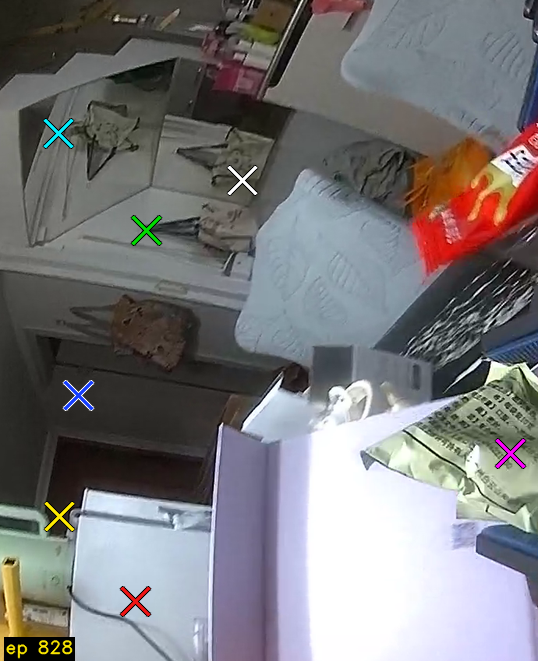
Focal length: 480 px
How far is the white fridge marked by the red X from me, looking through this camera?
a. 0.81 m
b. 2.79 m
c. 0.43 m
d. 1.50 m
a. 0.81 m
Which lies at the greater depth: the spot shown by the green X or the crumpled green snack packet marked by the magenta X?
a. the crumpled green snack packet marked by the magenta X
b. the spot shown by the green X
b. the spot shown by the green X
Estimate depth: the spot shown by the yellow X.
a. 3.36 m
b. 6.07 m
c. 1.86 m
a. 3.36 m
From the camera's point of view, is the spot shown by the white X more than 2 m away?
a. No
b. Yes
b. Yes
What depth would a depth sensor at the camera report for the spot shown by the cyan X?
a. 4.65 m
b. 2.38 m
b. 2.38 m
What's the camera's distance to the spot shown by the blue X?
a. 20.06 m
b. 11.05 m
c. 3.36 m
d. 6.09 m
c. 3.36 m
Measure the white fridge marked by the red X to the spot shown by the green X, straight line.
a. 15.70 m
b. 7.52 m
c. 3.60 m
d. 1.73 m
d. 1.73 m
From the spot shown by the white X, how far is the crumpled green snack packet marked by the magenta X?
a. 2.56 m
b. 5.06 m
a. 2.56 m
